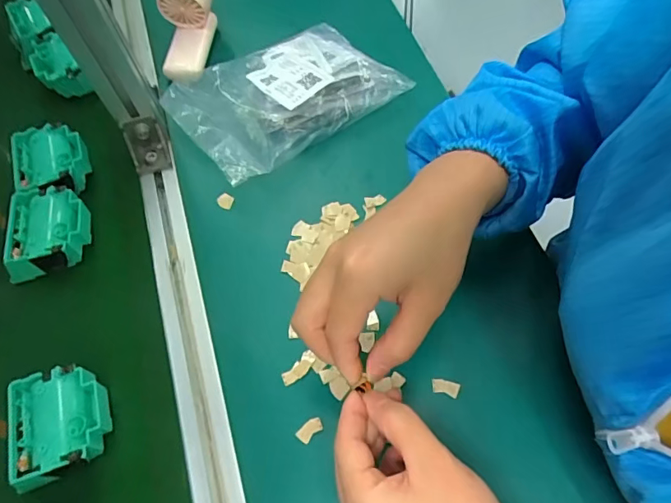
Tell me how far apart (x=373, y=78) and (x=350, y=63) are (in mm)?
28

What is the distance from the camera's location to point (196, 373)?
39.8cm

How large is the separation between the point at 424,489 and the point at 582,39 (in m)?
0.297

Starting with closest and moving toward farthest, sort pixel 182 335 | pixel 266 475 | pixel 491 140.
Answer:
pixel 491 140, pixel 266 475, pixel 182 335

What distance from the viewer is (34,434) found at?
0.355 m

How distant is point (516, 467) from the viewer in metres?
0.373

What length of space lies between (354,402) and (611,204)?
183 mm

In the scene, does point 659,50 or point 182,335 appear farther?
point 182,335

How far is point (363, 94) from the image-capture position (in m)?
0.503

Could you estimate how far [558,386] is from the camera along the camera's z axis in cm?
41.6

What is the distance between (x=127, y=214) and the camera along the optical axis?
483 millimetres

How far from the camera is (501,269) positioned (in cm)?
43.4

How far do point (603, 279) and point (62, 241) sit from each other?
16.58 inches

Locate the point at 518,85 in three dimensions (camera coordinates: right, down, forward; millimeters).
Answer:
(125, -113, 331)

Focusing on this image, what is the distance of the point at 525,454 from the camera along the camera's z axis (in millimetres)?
381

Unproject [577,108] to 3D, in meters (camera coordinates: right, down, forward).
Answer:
(0.156, -0.092, 0.312)

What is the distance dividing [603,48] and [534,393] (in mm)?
272

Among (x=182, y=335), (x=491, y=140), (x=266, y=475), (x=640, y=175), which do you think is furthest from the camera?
(x=182, y=335)

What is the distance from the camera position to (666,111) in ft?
0.749

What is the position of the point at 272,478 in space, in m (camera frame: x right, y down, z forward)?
(-0.047, 0.168, 0.359)

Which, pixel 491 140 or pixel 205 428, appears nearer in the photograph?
pixel 491 140

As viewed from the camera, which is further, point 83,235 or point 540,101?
point 83,235

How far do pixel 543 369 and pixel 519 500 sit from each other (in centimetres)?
11.4
